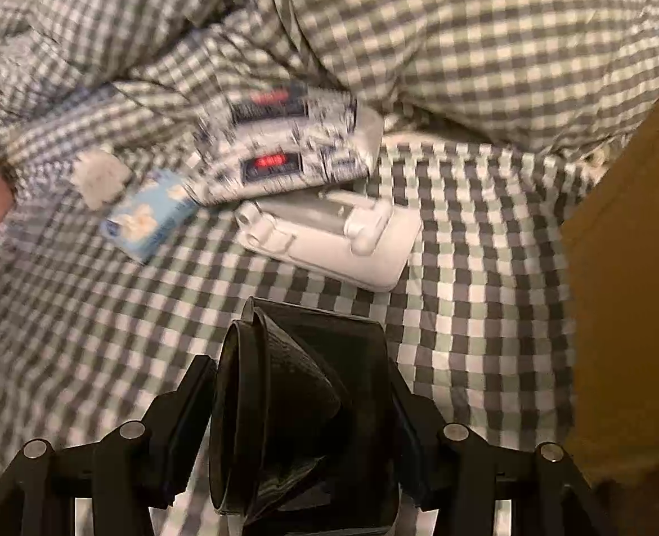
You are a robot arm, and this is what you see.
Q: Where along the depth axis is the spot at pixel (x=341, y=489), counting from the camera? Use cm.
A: around 7.6 cm
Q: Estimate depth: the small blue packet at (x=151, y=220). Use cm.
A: around 21.7 cm
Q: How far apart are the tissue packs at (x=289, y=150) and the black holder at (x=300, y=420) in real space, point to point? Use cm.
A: around 17.9 cm
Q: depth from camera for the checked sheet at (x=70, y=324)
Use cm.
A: around 18.9 cm
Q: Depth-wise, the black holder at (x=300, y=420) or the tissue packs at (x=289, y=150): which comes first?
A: the black holder
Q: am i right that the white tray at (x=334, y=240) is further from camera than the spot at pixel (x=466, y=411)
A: yes
